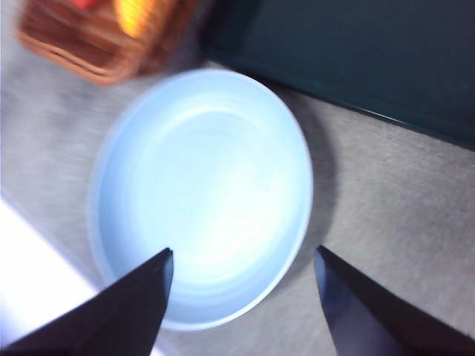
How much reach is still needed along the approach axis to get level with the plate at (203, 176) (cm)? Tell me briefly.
16.3 cm or so.
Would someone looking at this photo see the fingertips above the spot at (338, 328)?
Yes.
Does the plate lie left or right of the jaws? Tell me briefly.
That's left.
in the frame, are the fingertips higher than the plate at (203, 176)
No.
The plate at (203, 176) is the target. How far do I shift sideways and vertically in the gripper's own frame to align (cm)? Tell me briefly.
It's 3.5 cm left and 3.1 cm down.
